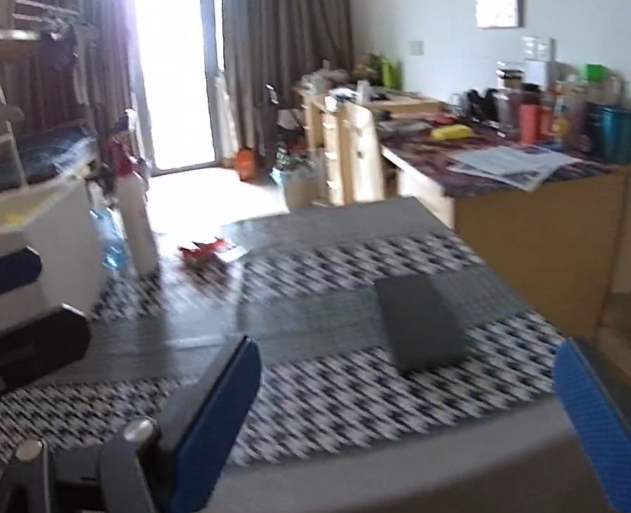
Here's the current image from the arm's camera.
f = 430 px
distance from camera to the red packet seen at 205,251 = 62.3 cm
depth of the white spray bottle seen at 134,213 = 57.4 cm
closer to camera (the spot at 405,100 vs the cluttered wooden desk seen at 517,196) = the cluttered wooden desk seen at 517,196
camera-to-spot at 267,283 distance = 56.1 cm
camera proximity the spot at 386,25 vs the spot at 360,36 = the spot at 386,25
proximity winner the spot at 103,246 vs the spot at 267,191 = the spot at 103,246
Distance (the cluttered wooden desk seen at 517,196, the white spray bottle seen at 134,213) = 73.6 cm
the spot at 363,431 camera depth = 32.8 cm
